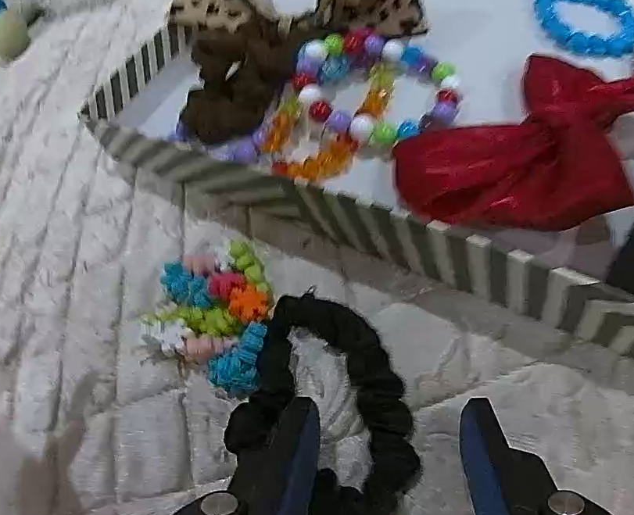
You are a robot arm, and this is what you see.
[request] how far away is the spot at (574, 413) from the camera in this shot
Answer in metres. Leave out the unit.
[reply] 0.12
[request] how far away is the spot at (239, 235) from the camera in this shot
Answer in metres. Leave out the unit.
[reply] 0.19
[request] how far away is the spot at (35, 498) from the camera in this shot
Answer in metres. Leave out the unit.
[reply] 0.15
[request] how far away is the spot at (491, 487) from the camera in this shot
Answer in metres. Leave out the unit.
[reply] 0.08
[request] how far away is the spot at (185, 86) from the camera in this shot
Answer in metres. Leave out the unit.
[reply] 0.26
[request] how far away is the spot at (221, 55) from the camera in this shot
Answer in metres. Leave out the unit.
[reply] 0.21
